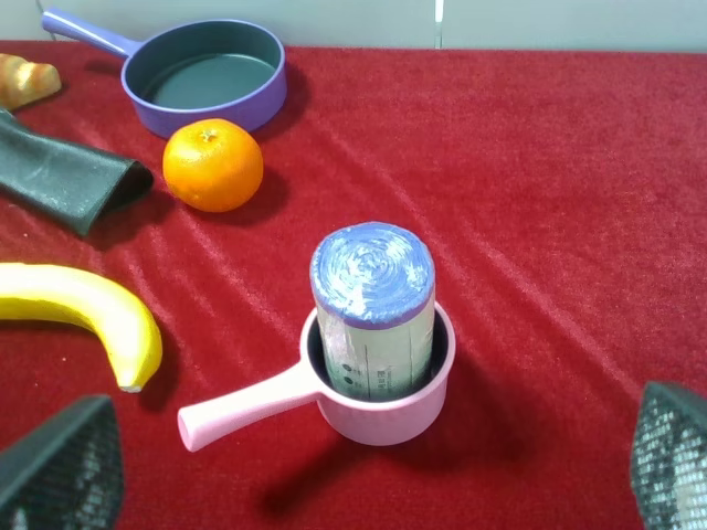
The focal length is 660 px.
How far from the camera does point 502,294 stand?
1.494ft

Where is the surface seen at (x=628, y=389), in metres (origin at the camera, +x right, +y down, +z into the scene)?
(0.166, 0.072, 0.404)

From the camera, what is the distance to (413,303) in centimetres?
31.3

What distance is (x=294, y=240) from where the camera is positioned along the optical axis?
1.635 feet

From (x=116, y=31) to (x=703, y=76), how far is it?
569mm

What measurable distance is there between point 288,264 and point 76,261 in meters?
0.16

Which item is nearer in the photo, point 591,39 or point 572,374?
point 572,374

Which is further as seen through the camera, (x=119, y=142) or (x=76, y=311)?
(x=119, y=142)

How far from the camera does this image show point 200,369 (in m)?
0.43

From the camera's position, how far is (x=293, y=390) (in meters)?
0.35

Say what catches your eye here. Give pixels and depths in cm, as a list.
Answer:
- saucepan (387,419): 35.6 cm
- canister (372,310): 31.1 cm

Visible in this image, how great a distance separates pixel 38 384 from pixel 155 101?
29.6 cm

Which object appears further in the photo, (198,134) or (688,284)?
(198,134)

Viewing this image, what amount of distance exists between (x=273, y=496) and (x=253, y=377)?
0.08m

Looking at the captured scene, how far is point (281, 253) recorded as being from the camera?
49.0 centimetres

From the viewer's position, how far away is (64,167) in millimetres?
511

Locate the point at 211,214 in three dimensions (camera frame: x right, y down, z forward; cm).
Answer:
(-10.9, -4.3, 52.0)

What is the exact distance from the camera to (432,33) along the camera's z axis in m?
0.65
